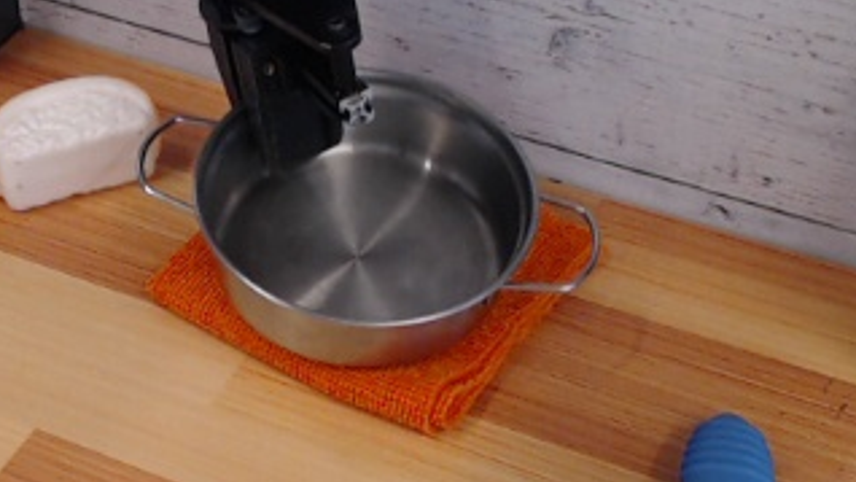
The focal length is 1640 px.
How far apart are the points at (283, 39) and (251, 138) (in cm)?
5.6
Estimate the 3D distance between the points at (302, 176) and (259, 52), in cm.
4.8
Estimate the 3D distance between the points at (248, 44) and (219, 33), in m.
0.01
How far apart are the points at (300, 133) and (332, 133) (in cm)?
1.1
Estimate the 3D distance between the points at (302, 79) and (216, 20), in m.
0.04
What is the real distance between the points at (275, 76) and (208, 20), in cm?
3.8
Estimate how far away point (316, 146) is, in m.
0.48
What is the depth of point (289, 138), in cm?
46.5
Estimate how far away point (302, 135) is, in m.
0.48
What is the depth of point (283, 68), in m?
0.45
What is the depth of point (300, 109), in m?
0.46
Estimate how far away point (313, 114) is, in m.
0.47
